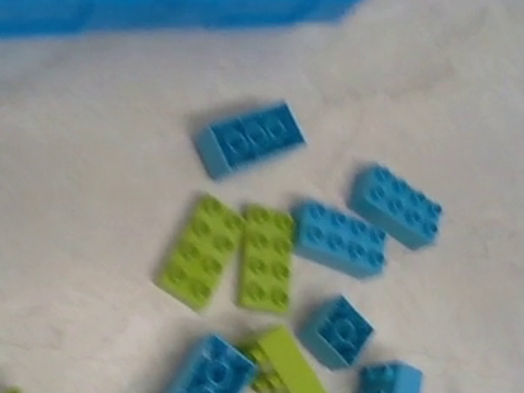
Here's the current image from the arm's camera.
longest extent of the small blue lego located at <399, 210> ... 0.067 metres
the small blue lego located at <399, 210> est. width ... 0.034 metres
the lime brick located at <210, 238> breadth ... 0.031 metres
